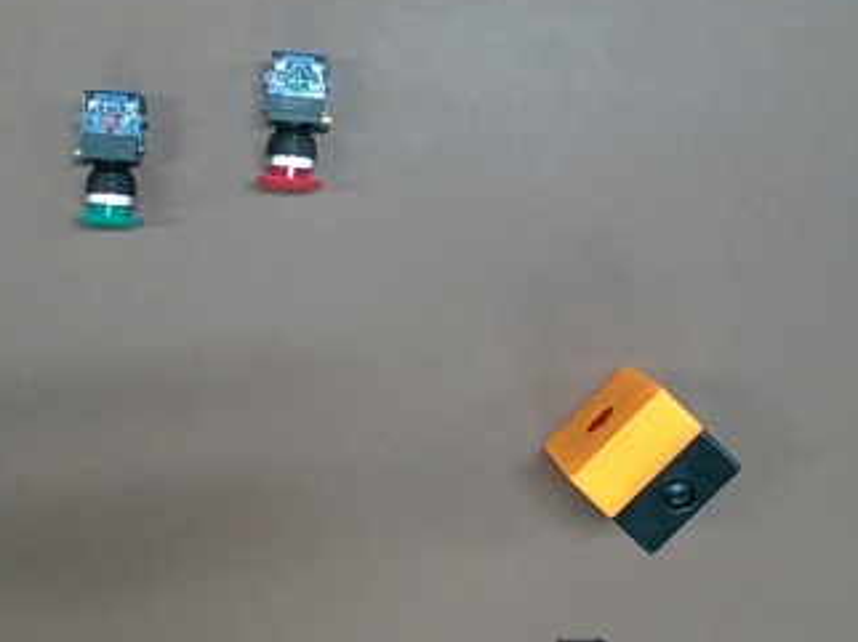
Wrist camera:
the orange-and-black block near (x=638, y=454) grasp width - 9.0 cm
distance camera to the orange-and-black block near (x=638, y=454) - 56.0 cm
